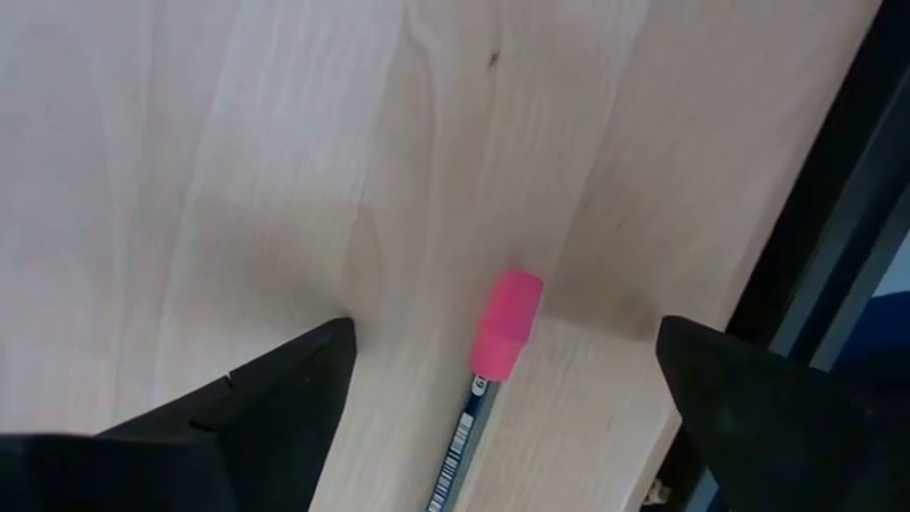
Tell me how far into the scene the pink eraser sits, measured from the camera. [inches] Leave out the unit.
4.2
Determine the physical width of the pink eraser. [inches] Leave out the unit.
0.5
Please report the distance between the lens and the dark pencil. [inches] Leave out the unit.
4.6
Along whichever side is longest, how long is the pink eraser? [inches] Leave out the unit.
1.1
